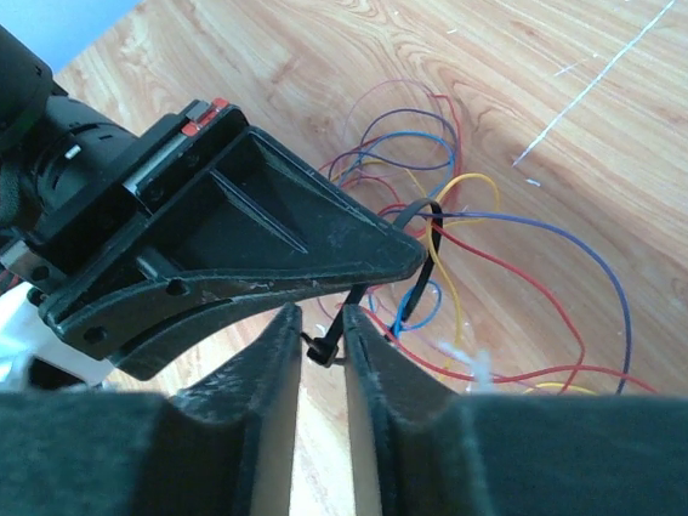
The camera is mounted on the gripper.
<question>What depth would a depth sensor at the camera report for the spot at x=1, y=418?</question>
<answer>3.2 cm</answer>
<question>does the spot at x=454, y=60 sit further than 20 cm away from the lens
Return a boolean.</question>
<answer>true</answer>
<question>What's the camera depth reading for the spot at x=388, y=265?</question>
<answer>15.1 cm</answer>
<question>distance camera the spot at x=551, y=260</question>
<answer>29.2 cm</answer>
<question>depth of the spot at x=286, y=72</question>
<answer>45.4 cm</answer>
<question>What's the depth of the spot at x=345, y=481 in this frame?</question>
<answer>28.4 cm</answer>
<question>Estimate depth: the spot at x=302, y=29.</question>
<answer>47.3 cm</answer>
